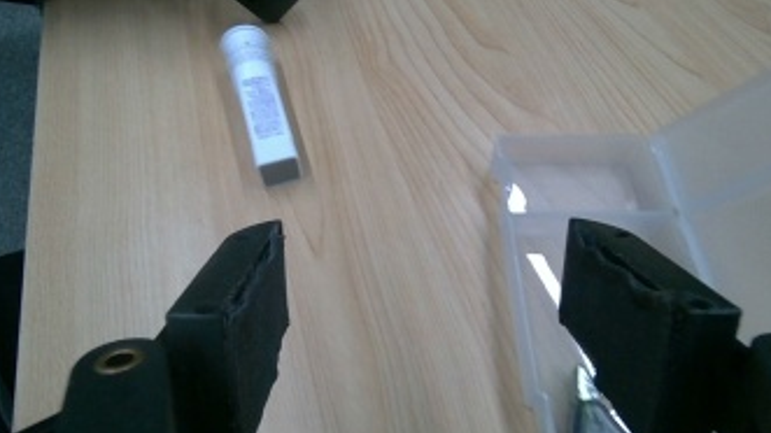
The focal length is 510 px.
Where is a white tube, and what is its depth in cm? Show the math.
Location: (262, 105)
Edges: (241, 109), (281, 98)
Size in pixels = √((281 - 241)² + (109 - 98)²) = 41 px
Actual size ≈ 2.0 cm
Depth = focal length × actual size / size in pixels = 510 × 2.0 / 41 = 24.9 cm
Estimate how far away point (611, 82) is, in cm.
27.9
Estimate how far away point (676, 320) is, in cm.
6.7
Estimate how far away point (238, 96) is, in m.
0.247
